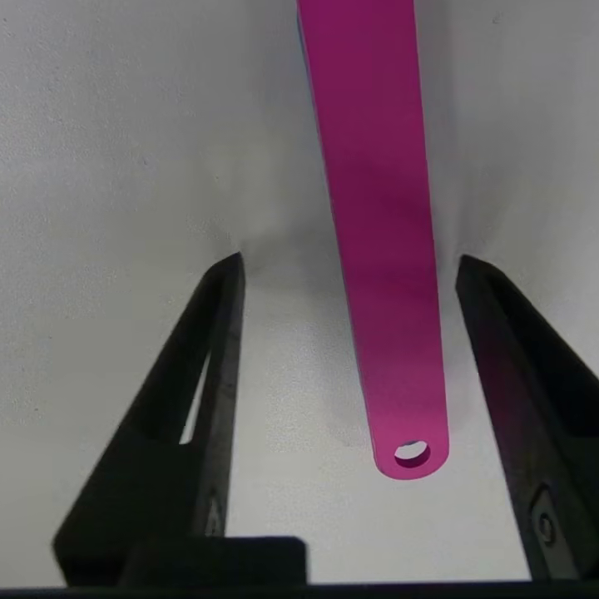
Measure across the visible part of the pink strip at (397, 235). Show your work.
Physical size ≈ 2.0 cm
Opposite edges: (338, 241), (432, 232)
Apparent size = √((432 − 338)² + (241 − 232)²) = 94 px
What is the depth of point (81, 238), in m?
0.123
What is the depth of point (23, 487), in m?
0.156
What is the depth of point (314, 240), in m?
0.125
